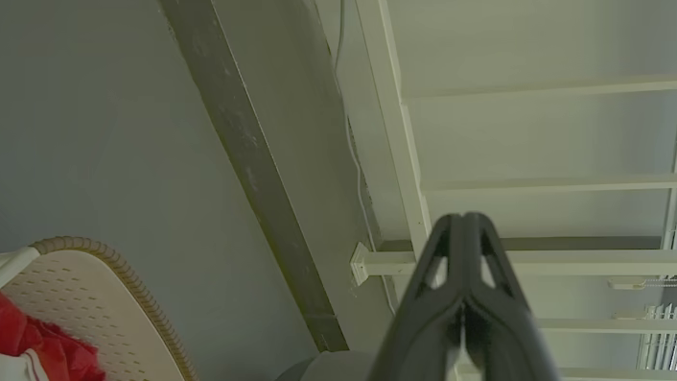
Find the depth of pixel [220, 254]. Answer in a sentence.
The depth is 74.2cm.
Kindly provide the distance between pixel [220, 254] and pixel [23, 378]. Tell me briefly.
Around 34.1cm, point to point.
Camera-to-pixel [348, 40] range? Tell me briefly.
Maybe 95.4cm.
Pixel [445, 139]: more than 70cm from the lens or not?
Yes.
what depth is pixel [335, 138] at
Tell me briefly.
Estimated at 96.5cm.
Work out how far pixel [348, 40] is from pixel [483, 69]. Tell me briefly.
About 28.0cm, straight-line.
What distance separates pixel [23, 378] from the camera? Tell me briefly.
Close to 41.4cm.
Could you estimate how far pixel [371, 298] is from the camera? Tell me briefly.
Looks like 111.1cm.
